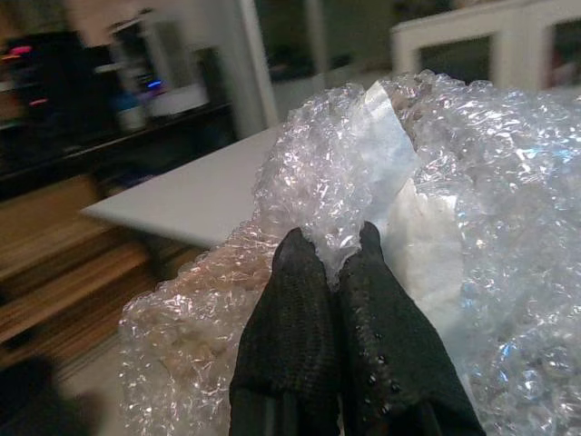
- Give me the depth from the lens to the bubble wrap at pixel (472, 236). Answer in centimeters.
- Around 10.0cm
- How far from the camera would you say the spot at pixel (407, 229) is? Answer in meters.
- Around 0.100m
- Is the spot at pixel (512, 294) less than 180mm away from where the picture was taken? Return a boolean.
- True
